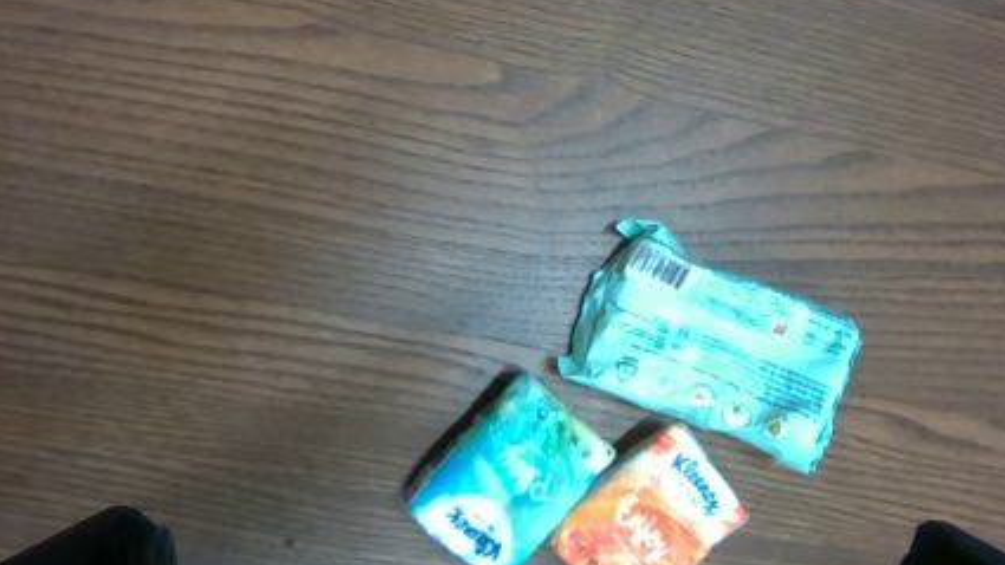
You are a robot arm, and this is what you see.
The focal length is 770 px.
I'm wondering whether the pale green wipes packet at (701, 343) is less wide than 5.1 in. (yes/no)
yes

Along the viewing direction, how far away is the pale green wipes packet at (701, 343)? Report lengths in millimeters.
329

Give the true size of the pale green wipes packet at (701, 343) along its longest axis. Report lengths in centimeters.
11.7

